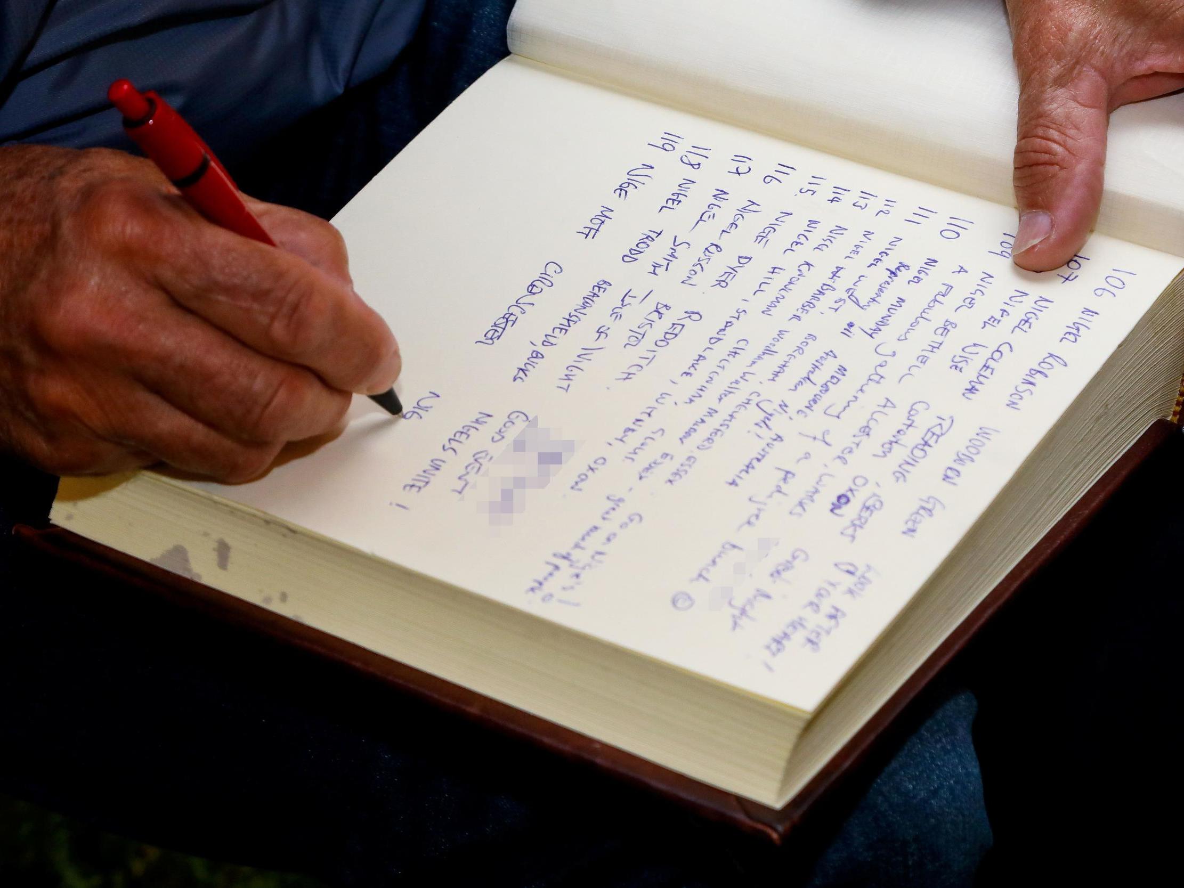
Depth of the red ballpoint pen at (x=194, y=173) from the viewer? about 467 mm
